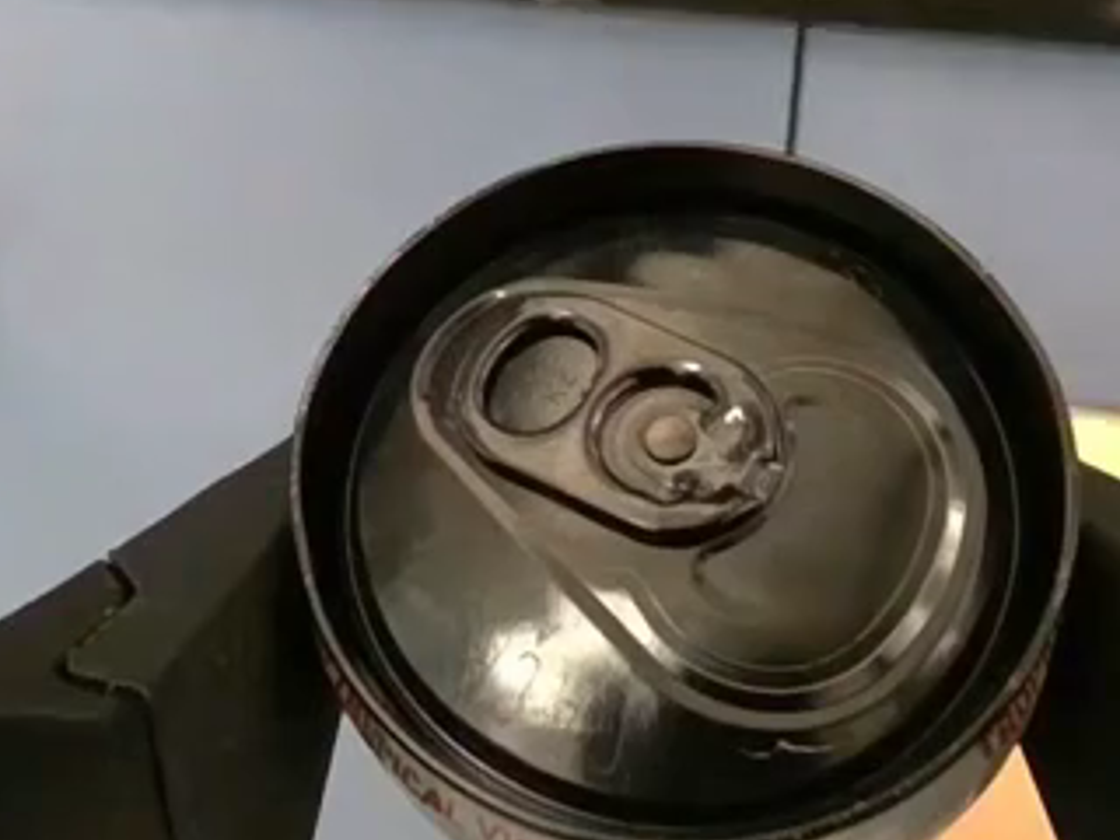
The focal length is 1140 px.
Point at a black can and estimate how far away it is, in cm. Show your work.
Pixel: (691, 453)
Endpoints: (294, 513), (1071, 527)
Apparent size = √((1071 - 294)² + (527 - 513)²) = 777 px
True size ≈ 5.8 cm
Depth = focal length × true size / apparent size = 1140 × 5.8 / 777 = 8.5 cm
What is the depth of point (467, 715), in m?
0.08
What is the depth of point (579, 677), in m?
0.08
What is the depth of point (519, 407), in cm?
8.9
